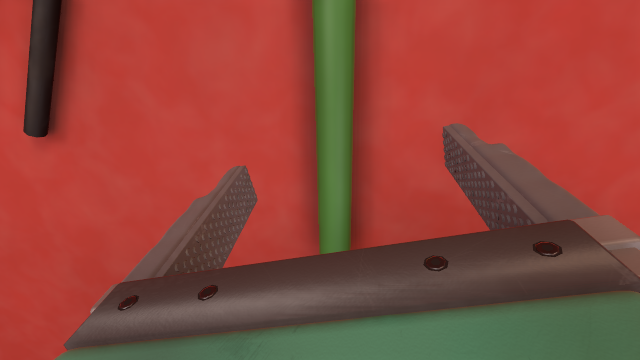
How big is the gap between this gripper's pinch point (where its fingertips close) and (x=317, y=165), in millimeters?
144

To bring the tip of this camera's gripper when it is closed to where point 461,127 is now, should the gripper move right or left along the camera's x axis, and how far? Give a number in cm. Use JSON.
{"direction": "right", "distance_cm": 5.7}

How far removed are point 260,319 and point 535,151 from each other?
35.2 centimetres

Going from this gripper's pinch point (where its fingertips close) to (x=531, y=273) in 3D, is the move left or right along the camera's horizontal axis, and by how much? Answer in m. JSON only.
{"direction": "right", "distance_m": 0.024}

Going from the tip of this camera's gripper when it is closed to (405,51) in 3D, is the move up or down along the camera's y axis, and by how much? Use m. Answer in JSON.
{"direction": "up", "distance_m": 0.109}

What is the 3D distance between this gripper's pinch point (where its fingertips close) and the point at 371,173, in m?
0.170

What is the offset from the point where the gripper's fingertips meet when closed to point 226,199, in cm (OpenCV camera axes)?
(-5.8, 1.7, -2.8)

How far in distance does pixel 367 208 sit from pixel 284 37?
198 millimetres

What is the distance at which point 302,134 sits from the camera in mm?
337

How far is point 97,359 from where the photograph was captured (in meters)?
0.062

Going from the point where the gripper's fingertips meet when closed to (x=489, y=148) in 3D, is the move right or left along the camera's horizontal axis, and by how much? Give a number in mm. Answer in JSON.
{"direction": "right", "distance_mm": 55}

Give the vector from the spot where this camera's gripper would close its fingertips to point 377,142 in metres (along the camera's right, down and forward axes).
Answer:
(0.046, -0.030, 0.149)

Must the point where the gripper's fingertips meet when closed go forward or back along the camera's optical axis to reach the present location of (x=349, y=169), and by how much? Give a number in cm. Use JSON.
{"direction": "forward", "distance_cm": 13.6}

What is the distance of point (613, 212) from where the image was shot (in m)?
0.348

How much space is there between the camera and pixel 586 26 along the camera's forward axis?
276mm

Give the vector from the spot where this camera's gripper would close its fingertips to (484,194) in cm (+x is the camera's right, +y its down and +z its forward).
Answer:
(4.9, 1.4, -6.3)

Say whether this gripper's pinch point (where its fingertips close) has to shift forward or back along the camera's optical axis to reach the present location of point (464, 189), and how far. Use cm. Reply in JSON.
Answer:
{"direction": "back", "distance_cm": 3.5}

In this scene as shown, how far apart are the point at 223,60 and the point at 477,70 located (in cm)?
23.7

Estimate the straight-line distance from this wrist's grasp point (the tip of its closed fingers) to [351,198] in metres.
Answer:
0.164

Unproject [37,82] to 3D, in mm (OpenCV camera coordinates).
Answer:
(-274, -95, 315)
